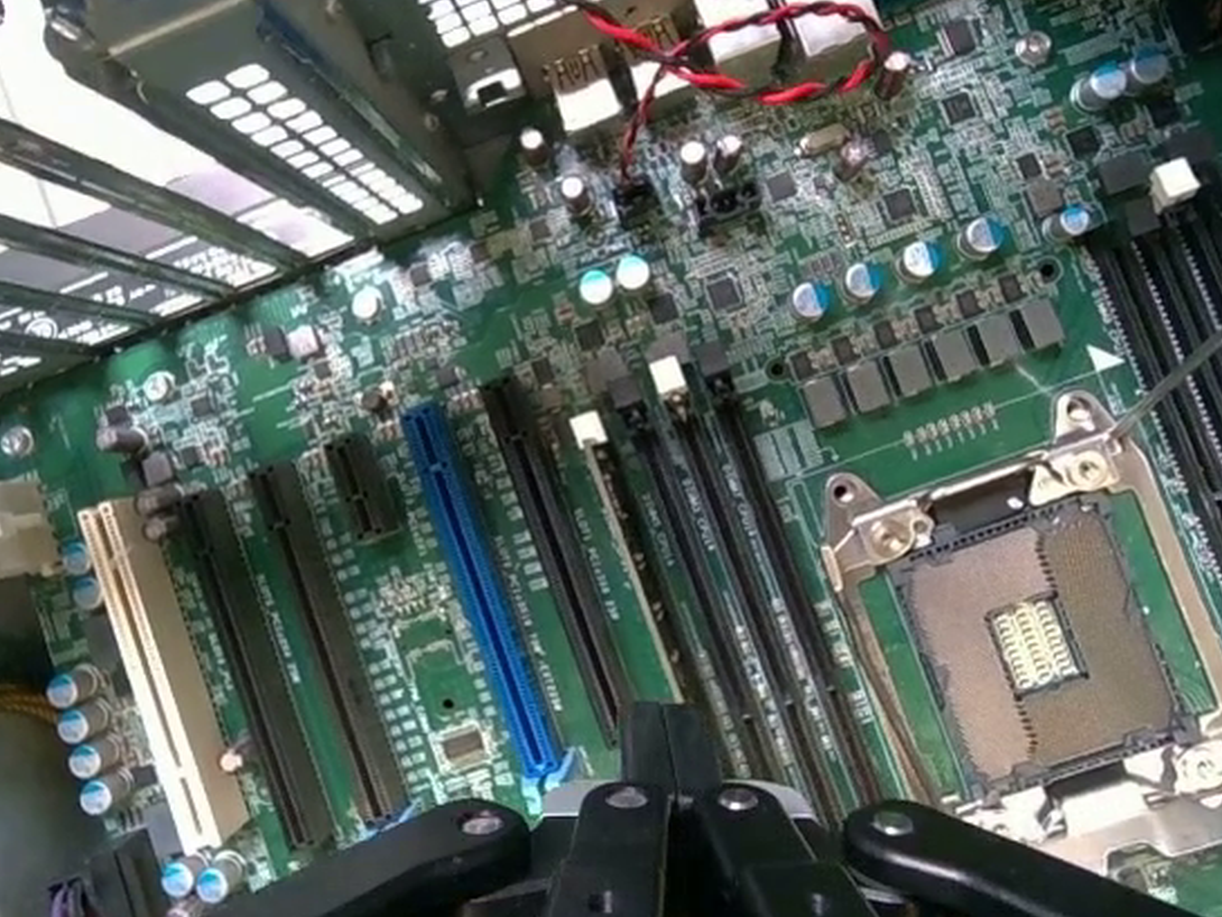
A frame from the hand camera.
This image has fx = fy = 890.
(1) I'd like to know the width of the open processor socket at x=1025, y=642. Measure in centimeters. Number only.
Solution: 7.7
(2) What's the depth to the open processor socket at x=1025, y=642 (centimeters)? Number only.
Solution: 20.2
